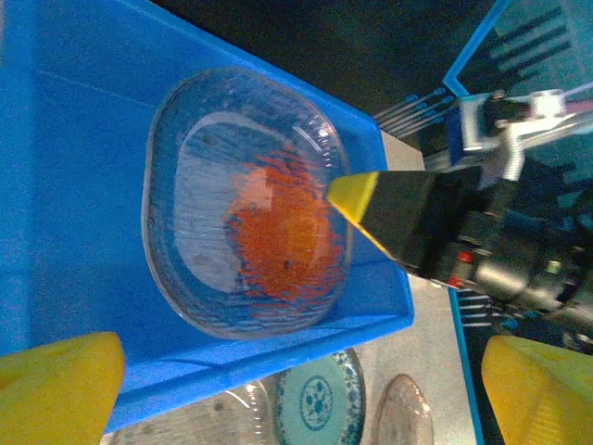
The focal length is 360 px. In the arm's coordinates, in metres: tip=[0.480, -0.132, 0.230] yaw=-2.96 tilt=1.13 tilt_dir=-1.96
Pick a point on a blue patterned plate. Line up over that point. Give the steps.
Blue patterned plate: at (320, 408)
Going straight down, the gripper lands at: (53, 361)
Offset right in the image ≈ 0.266 m
Offset up in the image ≈ -0.042 m
Image right, in the arm's axes = (cos(yaw), sin(yaw)) = (cos(-2.96), sin(-2.96)) = (-0.984, -0.181)
Image up, in the arm's axes = (-sin(yaw), cos(yaw)) = (0.181, -0.984)
Move = offset right × image right + offset up × image up = 0.266 × (-0.984, -0.181) + (-0.042) × (0.181, -0.984) = (-0.269, -0.007) m
New position = tip + move = (0.480, -0.132) + (-0.269, -0.007) = (0.211, -0.139) m
Distance to move = √((-0.269)² + (-0.007)²) = 0.269 m
Already lined up (within 0.02 m)? 0.269 ≥ 0.02, so no
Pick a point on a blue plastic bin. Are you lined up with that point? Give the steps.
Blue plastic bin: at (89, 69)
Going straight down, the gripper lands at: (53, 361)
Offset right in the image ≈ -0.031 m (measured in the arm's xy plane; from this camera angle, the point appears right of the landing spot)
Offset up in the image ≈ 0.196 m
Image right, in the arm's axes = (cos(yaw), sin(yaw)) = (cos(-2.96), sin(-2.96)) = (-0.984, -0.181)
Image up, in the arm's axes = (-sin(yaw), cos(yaw)) = (0.181, -0.984)
Move = offset right × image right + offset up × image up = -0.031 × (-0.984, -0.181) + 0.196 × (0.181, -0.984) = (0.066, -0.187) m
New position = tip + move = (0.480, -0.132) + (0.066, -0.187) = (0.546, -0.319) m
Distance to move = √(0.066² + (-0.187)²) = 0.198 m
Lined up (within 0.02 m)? 0.198 ≥ 0.02, so no
